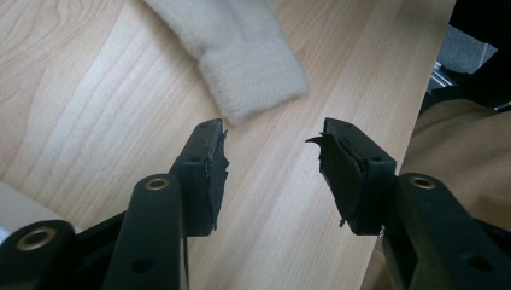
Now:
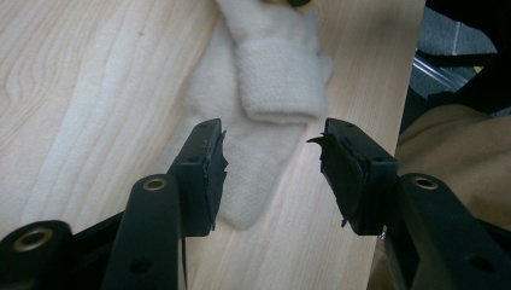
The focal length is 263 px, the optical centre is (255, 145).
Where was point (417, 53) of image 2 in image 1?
[440, 67]
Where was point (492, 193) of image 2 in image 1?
[498, 192]
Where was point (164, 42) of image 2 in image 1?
out of view
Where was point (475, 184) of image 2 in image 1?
[482, 181]
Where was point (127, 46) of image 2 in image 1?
out of view
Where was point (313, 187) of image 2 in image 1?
hidden
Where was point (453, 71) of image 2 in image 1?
hidden
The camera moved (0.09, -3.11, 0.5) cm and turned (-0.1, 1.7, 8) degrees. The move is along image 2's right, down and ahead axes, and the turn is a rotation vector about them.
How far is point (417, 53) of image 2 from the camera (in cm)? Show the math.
In image 1: (440, 67)
Lens distortion: small
With the camera's turn undone = (440, 67) rotated by (0.1, -1.7, -8) degrees = (416, 44)
Parallax in y = 44 - 53 = -9 px, too small to triangulate
Depth by eye ≈ 103.4 cm
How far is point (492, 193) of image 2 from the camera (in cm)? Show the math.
In image 1: (498, 192)
Lens distortion: small
With the camera's turn undone = (498, 192) rotated by (0.1, -1.7, -8) degrees = (488, 157)
Parallax in y = 157 - 193 = -36 px
Pixels from centre = 157 - 145 = 12 px
Depth = (focal length · move down - pixels from centre · move ahead) / parallax = (263 · (-3.11) - 12 · 0.5) / (-36) = (-817.93 - 6) / (-36) = -823.93 / (-36) = 22.9 cm
